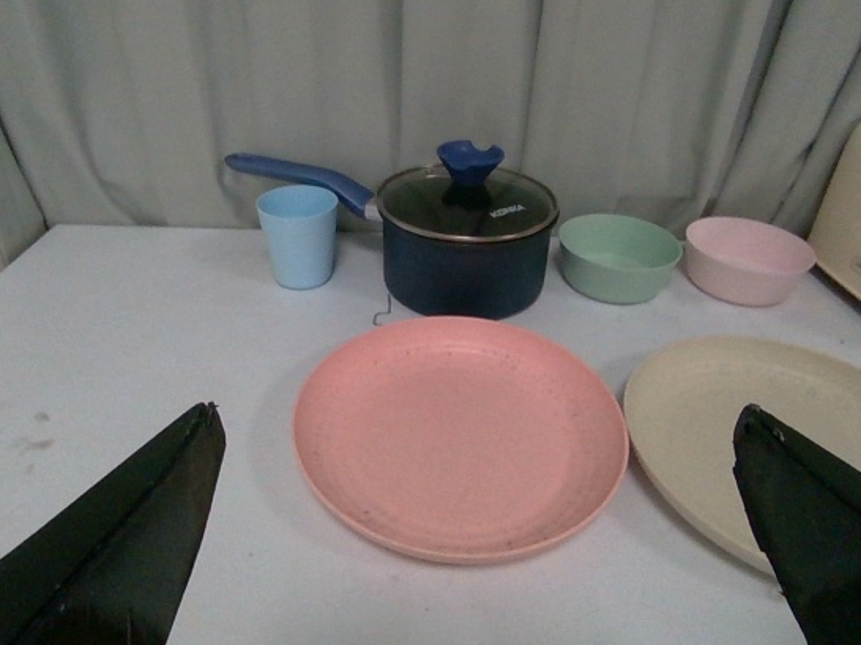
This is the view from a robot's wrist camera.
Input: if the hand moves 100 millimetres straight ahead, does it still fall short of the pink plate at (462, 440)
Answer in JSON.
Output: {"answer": true}
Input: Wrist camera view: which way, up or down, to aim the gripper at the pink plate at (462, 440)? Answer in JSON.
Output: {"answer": "down"}
